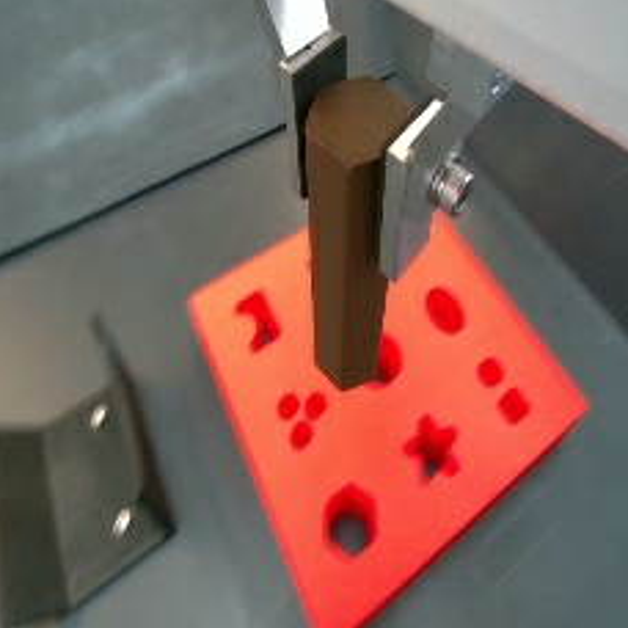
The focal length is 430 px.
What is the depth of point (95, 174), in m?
0.467
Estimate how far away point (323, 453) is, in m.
0.303
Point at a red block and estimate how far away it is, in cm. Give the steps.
Position in the image: (464, 398)
Endpoints: (254, 478), (498, 290)
Size in pixels = sqrt((498 - 254)**2 + (478 - 290)**2) = 308 px
Physical size ~ 23.0 cm
Depth = focal length * physical size / size in pixels = 430 * 23.0 / 308 = 32.1 cm
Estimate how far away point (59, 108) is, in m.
0.449
